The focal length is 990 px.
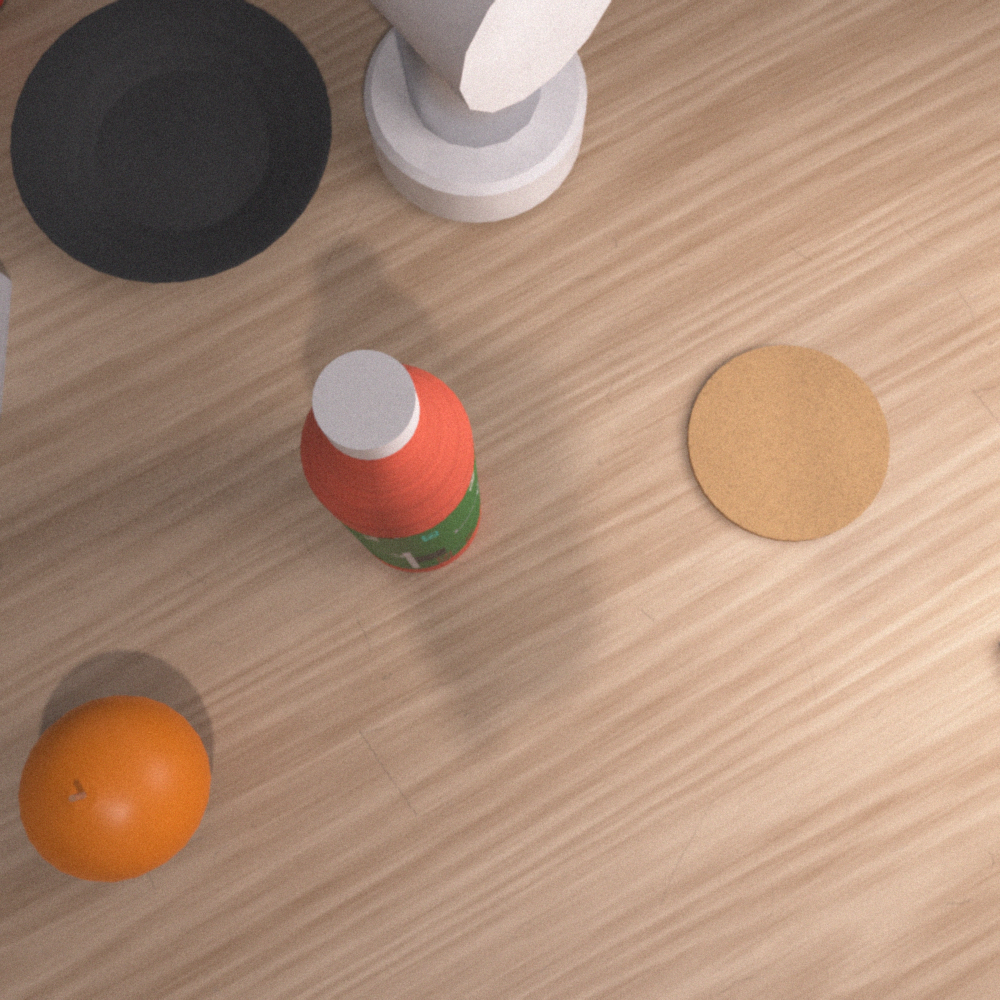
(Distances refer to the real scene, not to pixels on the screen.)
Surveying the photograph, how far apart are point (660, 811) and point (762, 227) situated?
0.28m

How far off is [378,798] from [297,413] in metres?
0.18

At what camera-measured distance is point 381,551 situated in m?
0.40

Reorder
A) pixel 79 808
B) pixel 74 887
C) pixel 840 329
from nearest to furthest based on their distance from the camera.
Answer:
1. pixel 79 808
2. pixel 74 887
3. pixel 840 329

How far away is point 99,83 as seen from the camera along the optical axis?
1.640 ft

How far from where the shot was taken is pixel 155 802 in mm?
386

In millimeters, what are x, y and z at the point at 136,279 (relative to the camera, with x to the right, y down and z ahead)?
(-171, -104, 469)

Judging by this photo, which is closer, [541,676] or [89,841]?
[89,841]

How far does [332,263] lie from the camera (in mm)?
491

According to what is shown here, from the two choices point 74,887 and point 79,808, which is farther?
point 74,887

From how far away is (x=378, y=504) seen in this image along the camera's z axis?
12.76 inches

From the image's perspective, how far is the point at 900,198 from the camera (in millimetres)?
496

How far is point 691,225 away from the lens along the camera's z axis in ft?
1.62

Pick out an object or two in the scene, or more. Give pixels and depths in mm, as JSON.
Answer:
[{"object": "bottle", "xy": [393, 460], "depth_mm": 307}, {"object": "plate", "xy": [170, 137], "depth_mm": 500}]

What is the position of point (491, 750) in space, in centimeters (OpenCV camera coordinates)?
(-0.4, 11.3, 44.8)

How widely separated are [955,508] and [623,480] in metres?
0.16

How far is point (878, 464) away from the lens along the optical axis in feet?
1.53

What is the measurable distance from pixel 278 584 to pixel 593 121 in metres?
0.28
